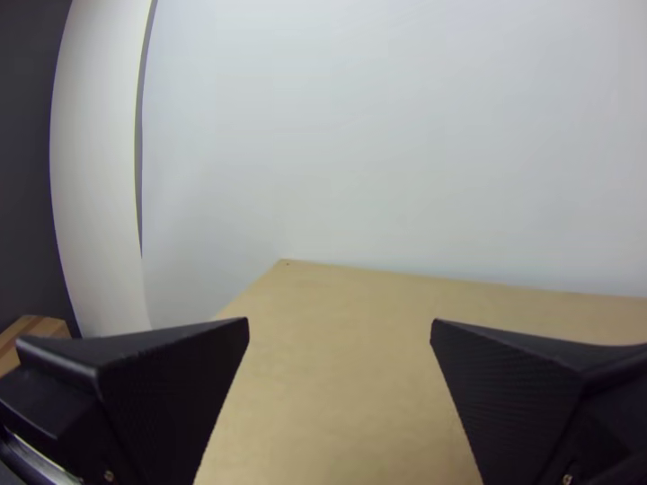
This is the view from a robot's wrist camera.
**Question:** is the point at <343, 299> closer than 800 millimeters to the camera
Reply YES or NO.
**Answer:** YES

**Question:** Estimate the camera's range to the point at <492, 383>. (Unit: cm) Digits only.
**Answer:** 6.5

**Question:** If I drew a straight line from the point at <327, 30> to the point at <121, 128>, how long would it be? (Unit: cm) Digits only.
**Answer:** 57.8

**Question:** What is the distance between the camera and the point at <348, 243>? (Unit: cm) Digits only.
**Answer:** 58.6

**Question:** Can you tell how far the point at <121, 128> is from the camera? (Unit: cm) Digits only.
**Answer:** 66.0

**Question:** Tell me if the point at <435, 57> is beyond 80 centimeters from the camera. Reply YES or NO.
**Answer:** NO

